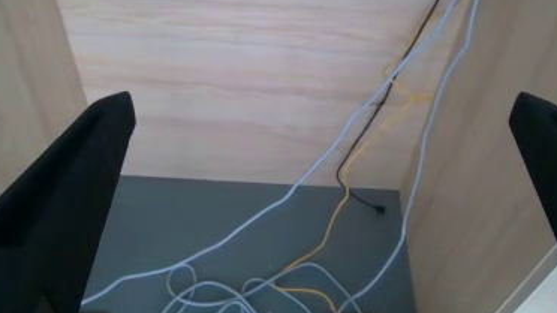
(1) The point at column 175, row 237 is how far from the point at column 405, row 107? Give it in m.
Solution: 0.588
(2) What depth does the camera see the point at column 405, row 107 at? Give it in m.
Solution: 1.072
(3) Measure the straight-line distance from the point at column 391, row 211 to the point at column 461, row 126. Give it in m.
Solution: 0.383
(4) What's the z-distance of the point at column 461, row 126 from the camera? Give it in m.
Solution: 0.904
(5) Which is closer: the point at column 391, row 211, the point at column 249, row 80?
Solution: point at column 249, row 80
(6) Give the 3D distance separating the point at column 237, row 135 and the point at column 249, row 80. Give it in m.
Solution: 0.167
(7) How far does the point at column 175, row 237 lie from the point of view of this shot? Give it in m.
Solution: 1.181
